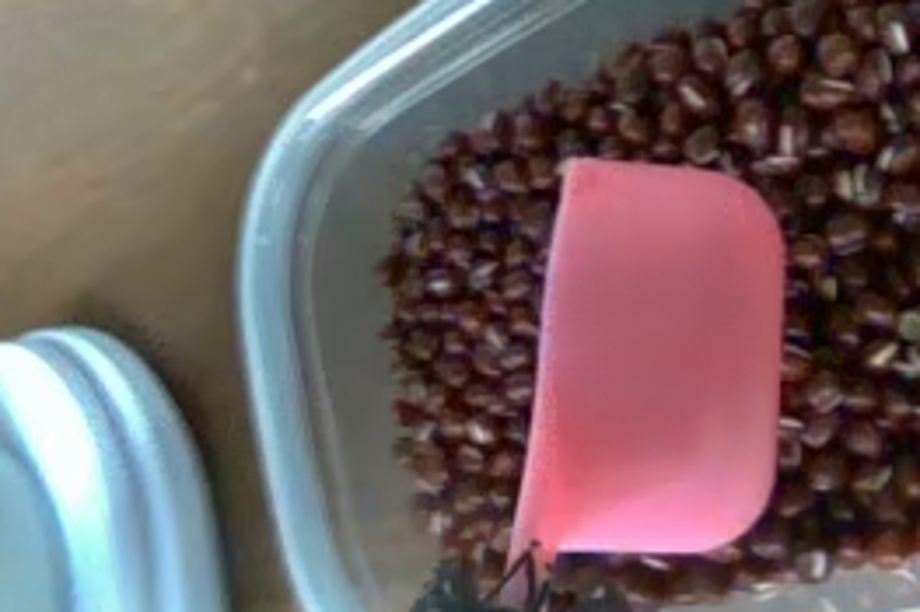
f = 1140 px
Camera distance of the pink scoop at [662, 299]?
About 11.0 cm
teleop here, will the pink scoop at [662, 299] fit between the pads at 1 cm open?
No
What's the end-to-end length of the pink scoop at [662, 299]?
About 3.8 cm
